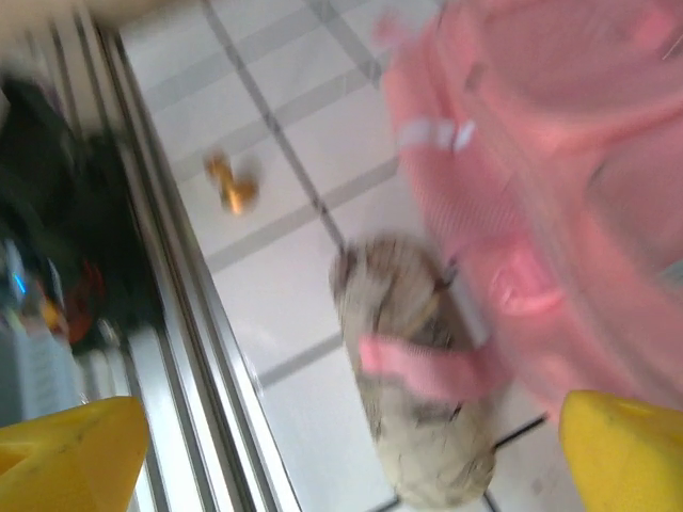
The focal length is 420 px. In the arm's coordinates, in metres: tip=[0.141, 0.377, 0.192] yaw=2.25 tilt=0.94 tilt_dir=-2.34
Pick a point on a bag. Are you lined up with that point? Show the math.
Bag: pixel (65, 207)
Where the gripper would land if lowered vertically: (396, 447)
Error right in the image ≈ -0.210 m
Error up in the image ≈ 0.150 m
Image right, in the arm's axes = (cos(yaw), sin(yaw)) = (cos(2.25), sin(2.25)) = (-0.628, 0.778)
Image up, in the arm's axes = (-sin(yaw), cos(yaw)) = (-0.778, -0.628)
Move = error right · image right + error up · image up = -0.210 · (-0.628, 0.778) + 0.150 · (-0.778, -0.628) = (0.015, -0.258) m
Goal = tip + move = (0.141, 0.377) + (0.015, -0.258) = (0.156, 0.119) m
Distance to move = √(0.015² + (-0.258)²) = 0.258 m
Lined up (within 0.02 m)? 0.258 ≥ 0.02, so no
